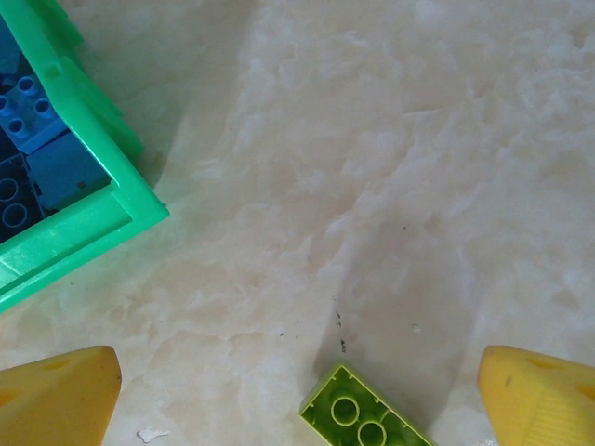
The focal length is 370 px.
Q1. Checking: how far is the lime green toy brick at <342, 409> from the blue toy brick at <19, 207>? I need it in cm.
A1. 19.7 cm.

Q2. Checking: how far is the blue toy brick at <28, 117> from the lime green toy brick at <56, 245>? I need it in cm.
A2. 6.9 cm.

